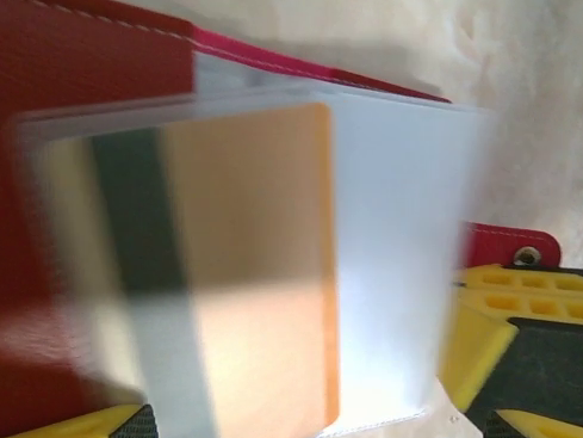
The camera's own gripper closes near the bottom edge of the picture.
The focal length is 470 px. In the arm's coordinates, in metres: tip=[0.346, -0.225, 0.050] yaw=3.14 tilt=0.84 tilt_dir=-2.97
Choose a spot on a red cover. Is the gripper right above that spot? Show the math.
Red cover: at (31, 45)
Going straight down, the gripper lands at: (249, 387)
Error right in the image ≈ -0.032 m
Error up in the image ≈ 0.071 m
Image right, in the arm's axes = (cos(yaw), sin(yaw)) = (cos(3.14), sin(3.14)) = (-1.000, 0.002)
Image up, in the arm's axes = (-sin(yaw), cos(yaw)) = (-0.002, -1.000)
Move = error right · image right + error up · image up = -0.032 · (-1.000, 0.002) + 0.071 · (-0.002, -1.000) = (0.032, -0.071) m
Target = tip + move = (0.346, -0.225) + (0.032, -0.071) = (0.378, -0.296) m
Length of the move = √(0.032² + (-0.071)²) = 0.078 m
Lined up (within 0.02 m)? 0.078 ≥ 0.02, so no
